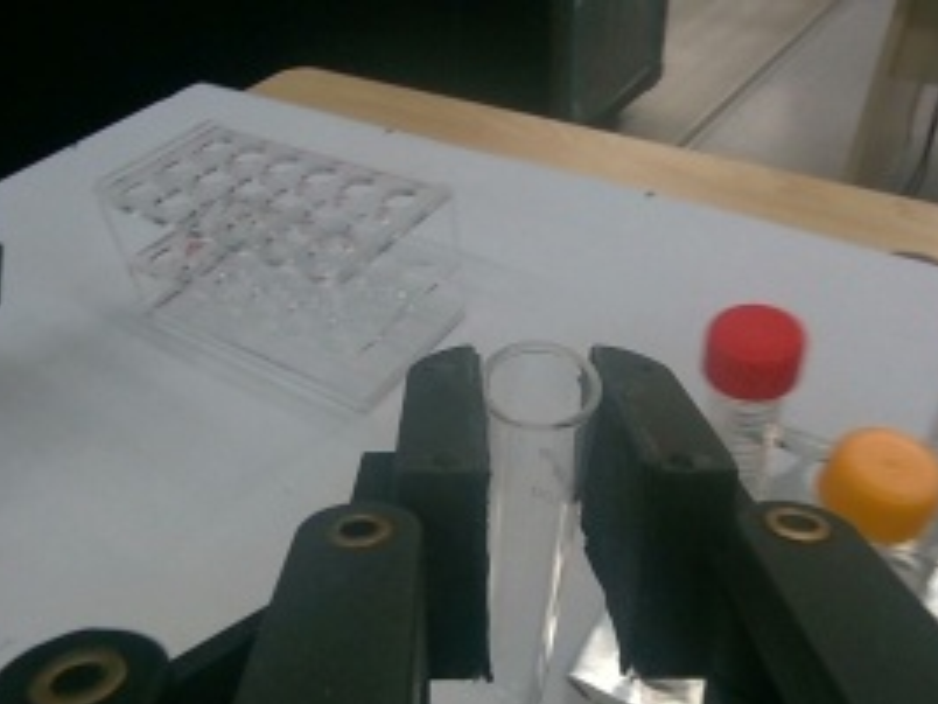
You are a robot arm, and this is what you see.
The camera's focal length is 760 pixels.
The camera depth at the red cap at (x=754, y=334) is sixteen centimetres.
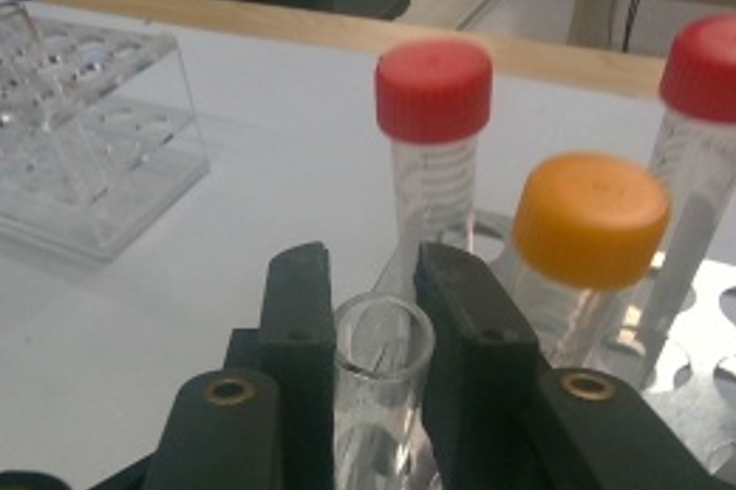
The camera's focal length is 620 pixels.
The camera depth at the test tube at (x=593, y=211) is nine centimetres.
